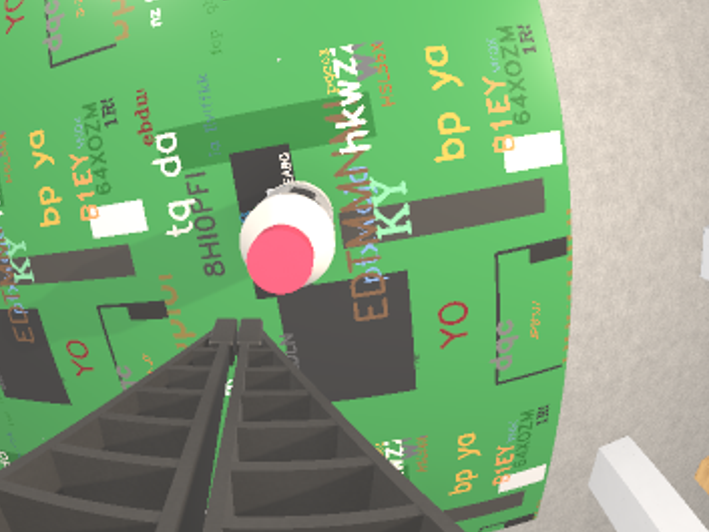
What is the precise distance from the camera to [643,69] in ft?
3.815

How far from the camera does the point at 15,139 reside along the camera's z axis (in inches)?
10.30

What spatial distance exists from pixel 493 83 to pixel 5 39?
405 mm

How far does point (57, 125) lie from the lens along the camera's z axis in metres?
0.262

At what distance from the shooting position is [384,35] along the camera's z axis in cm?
26.2

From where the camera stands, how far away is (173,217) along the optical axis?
0.953 ft

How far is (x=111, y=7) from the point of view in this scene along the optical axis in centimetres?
23.8

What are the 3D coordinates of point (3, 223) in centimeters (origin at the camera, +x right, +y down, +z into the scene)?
(-30.6, -2.4, 28.2)

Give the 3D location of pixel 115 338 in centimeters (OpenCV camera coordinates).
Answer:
(-19.7, 6.8, 31.8)

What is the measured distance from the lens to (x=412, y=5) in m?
0.257

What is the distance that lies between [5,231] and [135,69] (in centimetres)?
19.5

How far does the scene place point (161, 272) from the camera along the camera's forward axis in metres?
0.302
